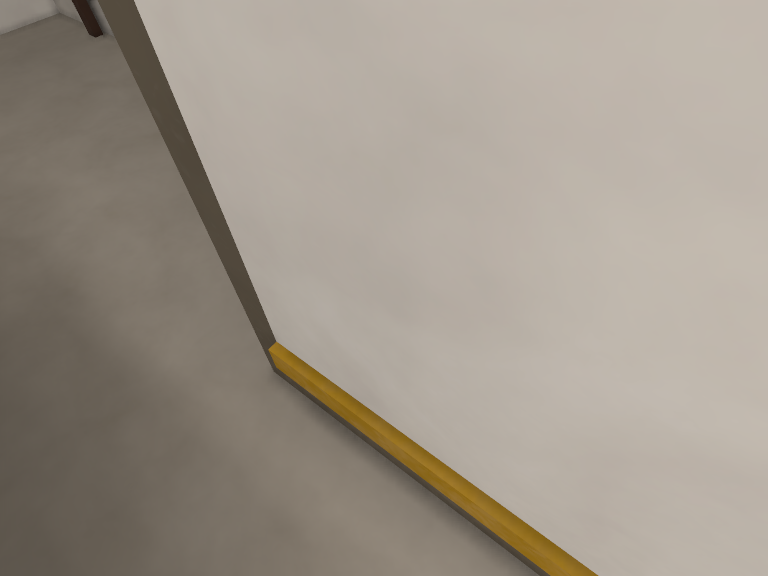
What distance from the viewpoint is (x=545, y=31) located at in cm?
22.3

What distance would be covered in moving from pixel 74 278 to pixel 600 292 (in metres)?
1.678

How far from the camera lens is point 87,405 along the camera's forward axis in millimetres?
1224

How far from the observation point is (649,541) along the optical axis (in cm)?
49.7

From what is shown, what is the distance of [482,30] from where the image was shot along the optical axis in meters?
0.242

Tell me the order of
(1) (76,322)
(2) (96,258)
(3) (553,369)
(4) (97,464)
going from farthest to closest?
(2) (96,258) → (1) (76,322) → (4) (97,464) → (3) (553,369)

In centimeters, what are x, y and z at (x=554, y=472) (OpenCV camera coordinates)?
(20.0, 21.6, 53.0)

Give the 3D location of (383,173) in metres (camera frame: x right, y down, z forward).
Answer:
(0.000, -0.093, 0.369)

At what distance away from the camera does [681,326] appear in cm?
28.7

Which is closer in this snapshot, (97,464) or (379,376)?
(379,376)

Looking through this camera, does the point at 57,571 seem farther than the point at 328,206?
Yes

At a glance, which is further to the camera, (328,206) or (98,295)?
(98,295)

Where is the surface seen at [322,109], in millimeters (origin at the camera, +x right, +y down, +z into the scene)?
(-50, -144, 364)

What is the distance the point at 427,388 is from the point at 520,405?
15.1 centimetres

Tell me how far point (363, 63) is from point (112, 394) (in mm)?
1267

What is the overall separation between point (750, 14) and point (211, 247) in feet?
5.197

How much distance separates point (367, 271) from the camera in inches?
19.43

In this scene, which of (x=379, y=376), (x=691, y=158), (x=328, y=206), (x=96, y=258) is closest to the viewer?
(x=691, y=158)

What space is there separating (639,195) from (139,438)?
1.273 m

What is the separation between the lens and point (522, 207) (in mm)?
303

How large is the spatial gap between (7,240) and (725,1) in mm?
2076

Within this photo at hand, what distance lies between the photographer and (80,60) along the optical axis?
2.471m

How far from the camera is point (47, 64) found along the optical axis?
2.454m
